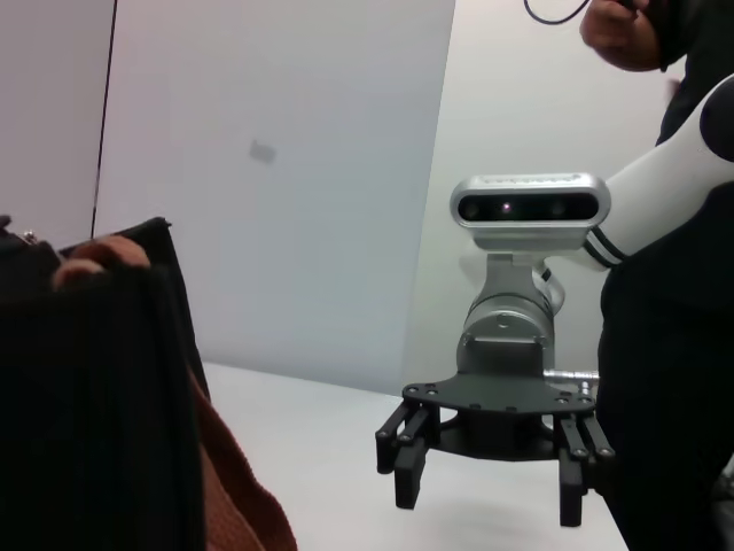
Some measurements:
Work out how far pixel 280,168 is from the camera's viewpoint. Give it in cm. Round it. I'd estimate 83 cm.
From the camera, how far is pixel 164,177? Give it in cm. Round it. The camera is 85 cm from pixel 164,177.
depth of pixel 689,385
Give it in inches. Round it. Somewhere near 32 in.
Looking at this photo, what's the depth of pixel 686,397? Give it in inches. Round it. About 32 in.
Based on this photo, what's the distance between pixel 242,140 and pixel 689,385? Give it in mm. Somewhere around 598 mm.
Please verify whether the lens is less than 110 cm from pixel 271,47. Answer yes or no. Yes
